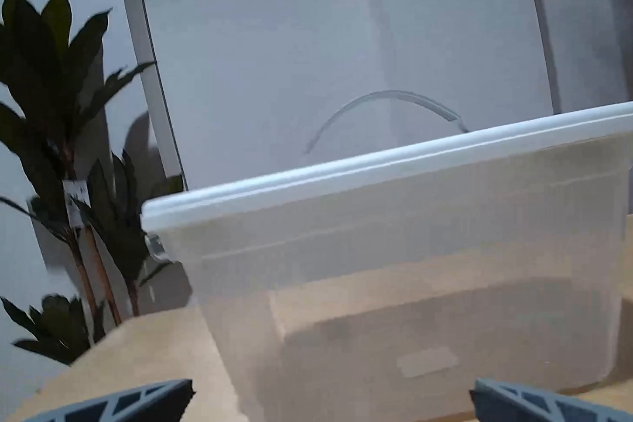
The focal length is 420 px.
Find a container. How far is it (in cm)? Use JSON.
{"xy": [361, 285], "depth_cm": 22.5}
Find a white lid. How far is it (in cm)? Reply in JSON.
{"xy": [261, 192], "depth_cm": 19.7}
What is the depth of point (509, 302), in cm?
23.2
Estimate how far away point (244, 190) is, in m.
0.199
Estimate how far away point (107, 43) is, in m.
1.212
